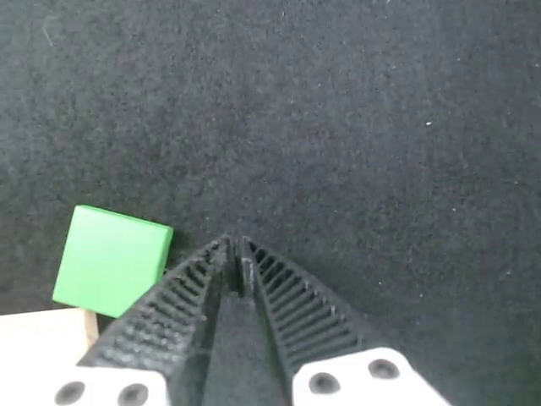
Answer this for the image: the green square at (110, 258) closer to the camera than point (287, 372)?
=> No.
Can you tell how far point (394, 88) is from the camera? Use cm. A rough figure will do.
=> Point (394, 88) sits about 14 cm away.
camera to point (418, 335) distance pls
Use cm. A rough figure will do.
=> Point (418, 335) sits about 14 cm away.
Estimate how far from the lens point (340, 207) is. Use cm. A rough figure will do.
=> Close to 14 cm.
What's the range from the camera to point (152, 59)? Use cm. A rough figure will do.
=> Roughly 15 cm from the viewpoint.
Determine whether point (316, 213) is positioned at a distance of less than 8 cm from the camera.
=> No.
